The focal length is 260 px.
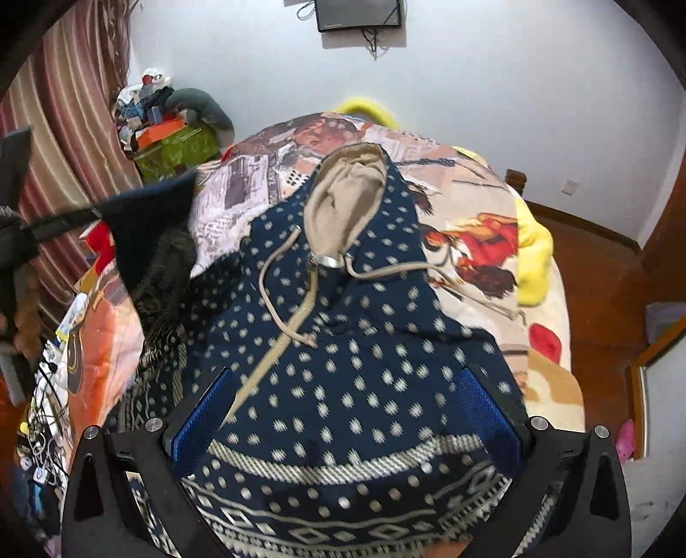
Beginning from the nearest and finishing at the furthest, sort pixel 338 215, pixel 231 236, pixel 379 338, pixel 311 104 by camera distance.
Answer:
pixel 379 338
pixel 338 215
pixel 231 236
pixel 311 104

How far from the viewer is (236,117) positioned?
127.5 centimetres

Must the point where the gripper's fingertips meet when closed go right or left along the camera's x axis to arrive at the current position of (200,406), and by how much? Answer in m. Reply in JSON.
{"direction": "left", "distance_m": 0.054}

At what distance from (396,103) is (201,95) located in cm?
108.7

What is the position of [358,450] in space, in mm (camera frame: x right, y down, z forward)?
(10, 135, 193)

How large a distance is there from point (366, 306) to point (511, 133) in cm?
133.8

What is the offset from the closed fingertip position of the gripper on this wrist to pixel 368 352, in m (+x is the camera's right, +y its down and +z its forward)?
(0.020, 0.026, 0.126)

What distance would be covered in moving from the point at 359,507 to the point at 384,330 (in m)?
0.17

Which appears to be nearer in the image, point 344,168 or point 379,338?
point 379,338

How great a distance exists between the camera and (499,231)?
352 millimetres

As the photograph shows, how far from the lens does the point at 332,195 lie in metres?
0.37

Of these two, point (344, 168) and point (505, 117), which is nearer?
point (344, 168)

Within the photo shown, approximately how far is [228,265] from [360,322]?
0.23 metres

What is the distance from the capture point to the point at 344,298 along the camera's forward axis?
0.29 m

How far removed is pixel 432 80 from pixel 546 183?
84.4cm

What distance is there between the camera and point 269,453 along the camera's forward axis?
201mm

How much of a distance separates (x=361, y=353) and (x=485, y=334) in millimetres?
122

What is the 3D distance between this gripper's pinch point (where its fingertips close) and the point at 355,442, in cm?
11.6

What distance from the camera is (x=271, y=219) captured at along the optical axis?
14.48 inches

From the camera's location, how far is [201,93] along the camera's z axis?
1032mm

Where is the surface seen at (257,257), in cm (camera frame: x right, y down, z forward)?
(-12.1, -4.2, 34.6)

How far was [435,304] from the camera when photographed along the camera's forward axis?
0.818ft

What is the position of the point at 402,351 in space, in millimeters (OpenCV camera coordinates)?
(53, 60, 246)

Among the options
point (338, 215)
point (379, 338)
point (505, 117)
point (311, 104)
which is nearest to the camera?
point (379, 338)

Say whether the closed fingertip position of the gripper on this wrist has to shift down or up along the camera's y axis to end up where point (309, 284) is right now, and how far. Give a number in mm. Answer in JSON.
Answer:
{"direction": "up", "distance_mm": 41}

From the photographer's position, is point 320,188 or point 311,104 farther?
point 311,104

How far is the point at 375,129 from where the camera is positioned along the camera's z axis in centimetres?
60.1
